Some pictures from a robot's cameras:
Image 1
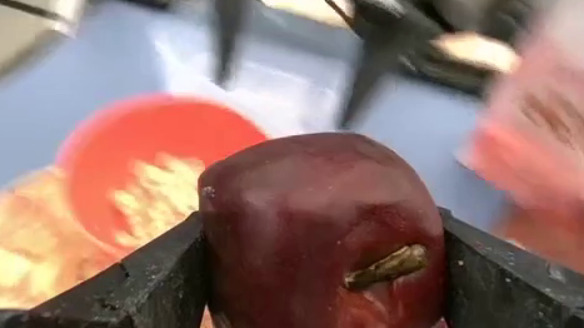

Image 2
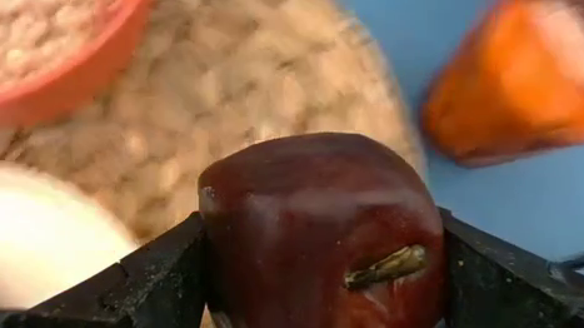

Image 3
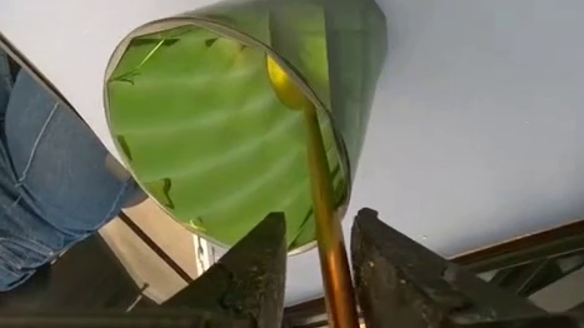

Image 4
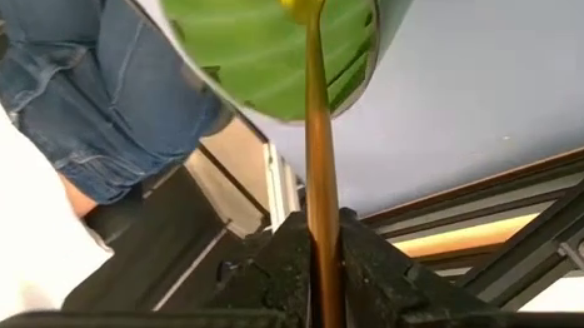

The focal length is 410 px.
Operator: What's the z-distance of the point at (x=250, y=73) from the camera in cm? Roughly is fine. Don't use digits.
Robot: sixteen centimetres
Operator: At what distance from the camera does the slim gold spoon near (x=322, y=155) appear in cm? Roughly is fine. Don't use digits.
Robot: ten centimetres
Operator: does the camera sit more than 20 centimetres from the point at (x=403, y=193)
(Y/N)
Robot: Y
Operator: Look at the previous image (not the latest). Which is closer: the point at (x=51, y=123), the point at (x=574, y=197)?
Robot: the point at (x=574, y=197)
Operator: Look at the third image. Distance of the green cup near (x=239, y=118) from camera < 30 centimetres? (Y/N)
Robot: Y
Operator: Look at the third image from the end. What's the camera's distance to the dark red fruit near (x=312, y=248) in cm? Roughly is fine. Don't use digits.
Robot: eight centimetres
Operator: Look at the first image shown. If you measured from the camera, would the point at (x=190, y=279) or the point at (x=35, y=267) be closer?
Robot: the point at (x=190, y=279)
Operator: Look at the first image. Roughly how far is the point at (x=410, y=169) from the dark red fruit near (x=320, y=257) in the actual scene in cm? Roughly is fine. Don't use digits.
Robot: three centimetres
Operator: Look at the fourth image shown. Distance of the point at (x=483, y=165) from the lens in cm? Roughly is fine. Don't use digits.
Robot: twenty-five centimetres
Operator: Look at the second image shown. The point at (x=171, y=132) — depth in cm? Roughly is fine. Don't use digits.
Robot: twenty centimetres
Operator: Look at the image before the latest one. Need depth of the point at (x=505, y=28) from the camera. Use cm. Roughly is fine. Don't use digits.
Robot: seventeen centimetres
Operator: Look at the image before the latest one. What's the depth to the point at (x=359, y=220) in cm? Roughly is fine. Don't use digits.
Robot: ten centimetres
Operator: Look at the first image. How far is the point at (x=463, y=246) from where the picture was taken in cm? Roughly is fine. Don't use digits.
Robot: nine centimetres
